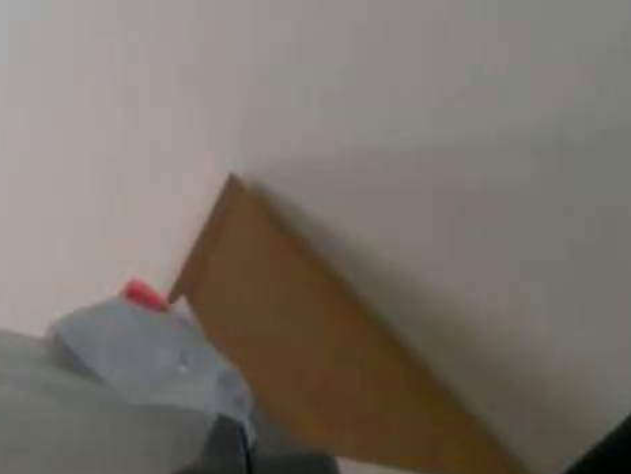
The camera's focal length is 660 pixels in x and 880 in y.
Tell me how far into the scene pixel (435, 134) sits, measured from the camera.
Looks like 57.6 centimetres.

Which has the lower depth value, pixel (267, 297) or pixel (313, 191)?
Pixel (267, 297) is closer.

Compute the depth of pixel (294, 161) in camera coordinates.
Around 59.8 centimetres.

